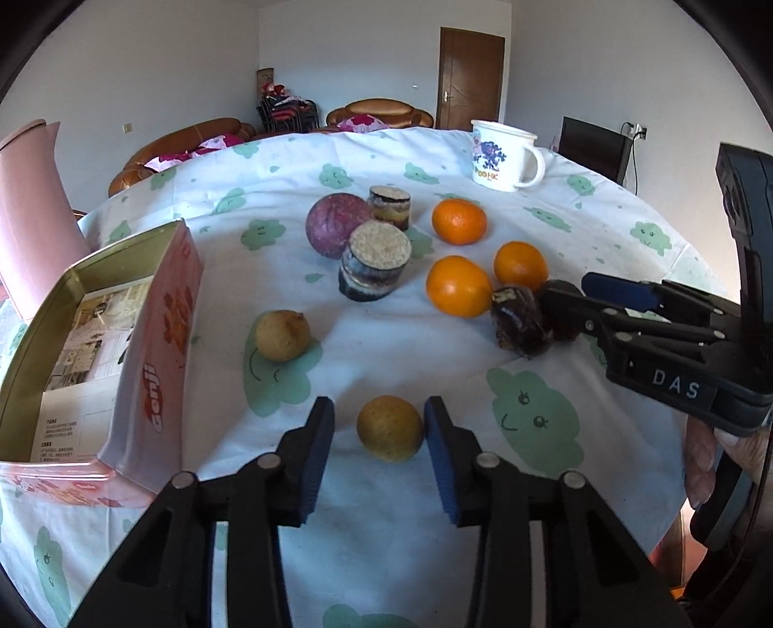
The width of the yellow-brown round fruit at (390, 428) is 1 inch.
